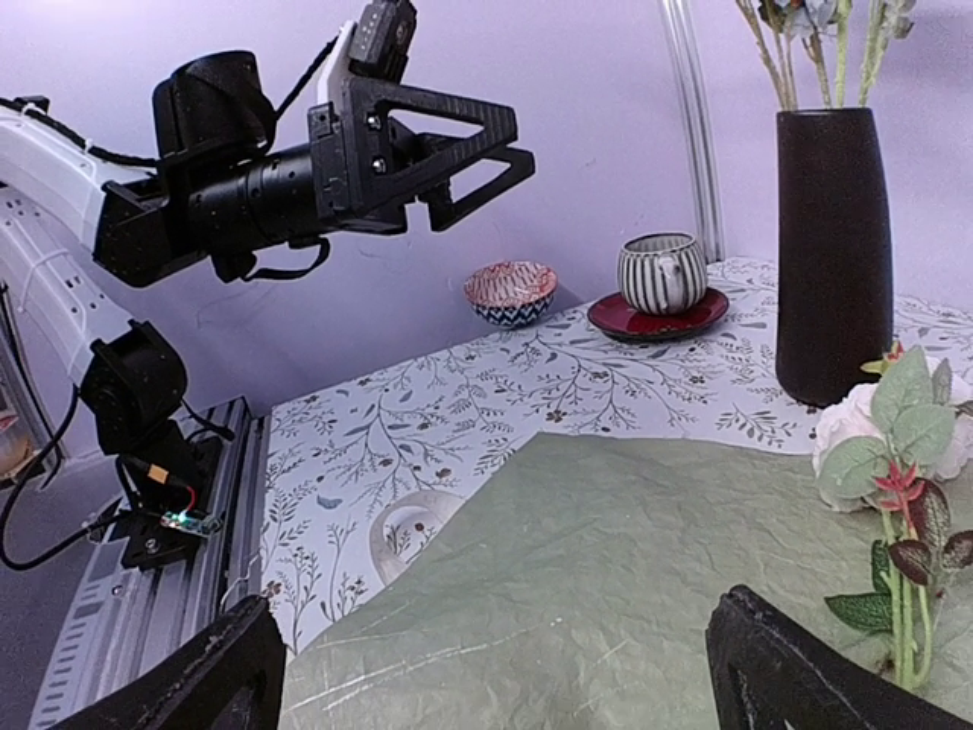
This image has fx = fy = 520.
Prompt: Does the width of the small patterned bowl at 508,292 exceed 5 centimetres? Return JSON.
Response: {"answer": true}

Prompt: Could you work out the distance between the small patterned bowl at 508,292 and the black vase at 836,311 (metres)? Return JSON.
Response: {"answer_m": 0.393}

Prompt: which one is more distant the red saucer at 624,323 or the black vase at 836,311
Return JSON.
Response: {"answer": "red saucer"}

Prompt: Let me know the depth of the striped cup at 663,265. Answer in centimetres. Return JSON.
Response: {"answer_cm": 49.4}

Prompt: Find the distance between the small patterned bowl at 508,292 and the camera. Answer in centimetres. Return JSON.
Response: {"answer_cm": 62.8}

